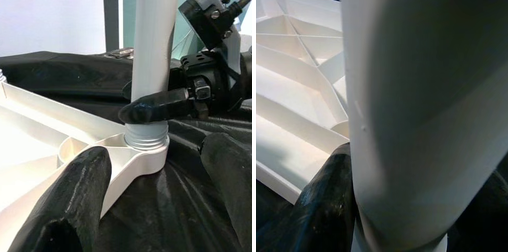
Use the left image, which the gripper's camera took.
Compute the real length of the threaded socket near (146, 138).
=> Physically, the threaded socket near (146, 138) is about 45 millimetres in length.
